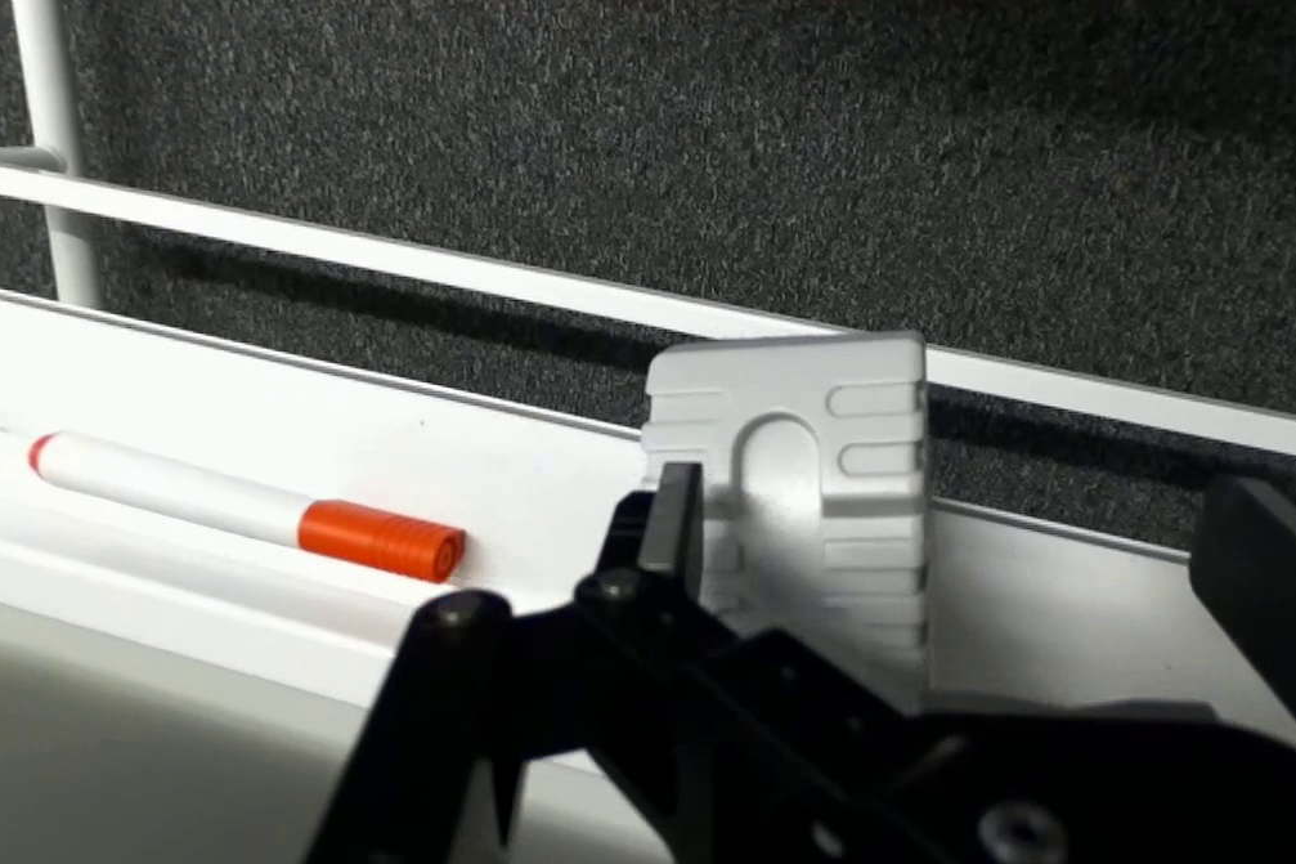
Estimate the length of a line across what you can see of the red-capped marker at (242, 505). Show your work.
Real span ≈ 13.8 cm
Opposite edges: (28, 452), (462, 560)
Apparent span = sqrt((462 - 28)^2 + (560 - 452)^2) = 447 px
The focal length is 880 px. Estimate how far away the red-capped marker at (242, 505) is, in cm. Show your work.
Distance from the camera = focal length * real span / apparent span = 880 * 13.8 / 447 = 27.2 cm
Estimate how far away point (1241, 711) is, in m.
0.22
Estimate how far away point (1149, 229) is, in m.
0.79
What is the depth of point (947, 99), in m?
0.79
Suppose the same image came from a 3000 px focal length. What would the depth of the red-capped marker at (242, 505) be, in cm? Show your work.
Distance from the camera = focal length * real span / apparent span = 3000 * 13.8 / 447 = 92.6 cm
